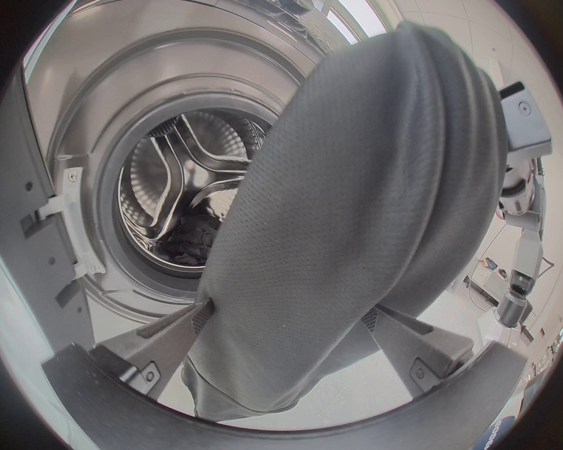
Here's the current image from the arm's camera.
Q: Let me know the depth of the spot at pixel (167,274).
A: ~219 mm.
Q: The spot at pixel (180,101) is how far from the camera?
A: ~102 mm.
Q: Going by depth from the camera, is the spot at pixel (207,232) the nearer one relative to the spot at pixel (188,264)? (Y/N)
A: N.
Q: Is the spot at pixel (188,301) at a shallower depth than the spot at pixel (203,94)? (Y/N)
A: N.
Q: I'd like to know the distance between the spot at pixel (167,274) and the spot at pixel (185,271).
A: ~40 mm.
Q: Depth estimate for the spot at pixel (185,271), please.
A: ~257 mm.
